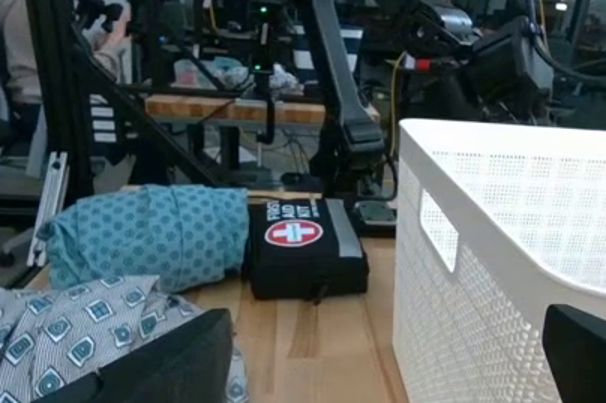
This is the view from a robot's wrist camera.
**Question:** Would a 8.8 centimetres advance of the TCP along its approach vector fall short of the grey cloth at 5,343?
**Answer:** Yes

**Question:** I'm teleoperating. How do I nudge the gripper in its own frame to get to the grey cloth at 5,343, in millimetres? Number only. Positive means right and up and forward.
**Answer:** (-226, -102, 163)

